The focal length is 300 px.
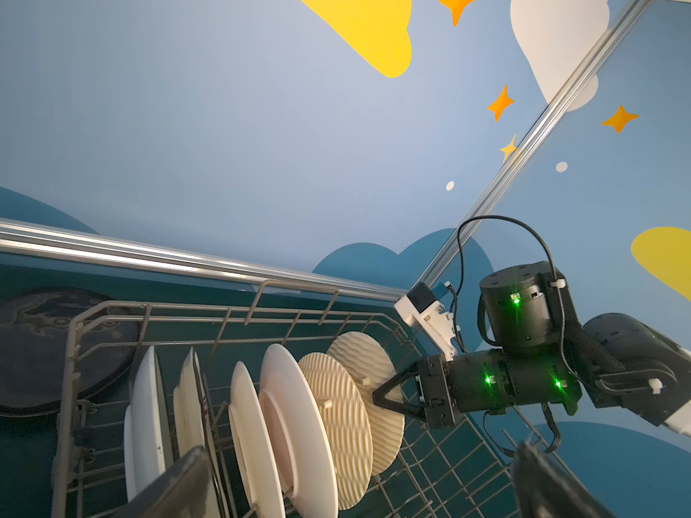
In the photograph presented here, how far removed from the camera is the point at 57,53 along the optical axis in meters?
0.369

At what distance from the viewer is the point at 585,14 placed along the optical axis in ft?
2.134

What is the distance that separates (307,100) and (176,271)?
34.0 cm

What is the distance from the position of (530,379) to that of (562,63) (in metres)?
0.757

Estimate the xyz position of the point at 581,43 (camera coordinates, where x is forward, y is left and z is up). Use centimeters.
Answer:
(69.1, -53.2, 45.0)

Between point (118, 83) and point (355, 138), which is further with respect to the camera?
point (355, 138)

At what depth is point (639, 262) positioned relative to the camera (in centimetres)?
61.0

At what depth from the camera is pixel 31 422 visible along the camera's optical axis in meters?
0.332

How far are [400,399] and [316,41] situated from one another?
47.4cm

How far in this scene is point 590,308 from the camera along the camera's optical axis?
0.658 metres

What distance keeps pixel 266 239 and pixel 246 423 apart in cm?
40.6

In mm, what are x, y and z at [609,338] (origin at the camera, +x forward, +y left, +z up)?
(259, -245, -69)

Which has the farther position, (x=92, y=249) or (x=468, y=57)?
(x=468, y=57)

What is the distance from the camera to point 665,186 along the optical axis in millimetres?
603

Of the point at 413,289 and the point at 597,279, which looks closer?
the point at 413,289

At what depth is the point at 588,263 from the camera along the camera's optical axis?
0.676m

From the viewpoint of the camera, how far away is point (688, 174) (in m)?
0.581

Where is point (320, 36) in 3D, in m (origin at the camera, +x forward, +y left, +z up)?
(0.464, 0.034, 0.296)

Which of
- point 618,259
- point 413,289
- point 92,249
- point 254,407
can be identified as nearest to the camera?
point 254,407

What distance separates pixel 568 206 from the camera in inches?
28.50

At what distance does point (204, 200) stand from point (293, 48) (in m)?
0.260

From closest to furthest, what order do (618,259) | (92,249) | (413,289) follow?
(413,289)
(92,249)
(618,259)

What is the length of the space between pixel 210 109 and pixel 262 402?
383 mm
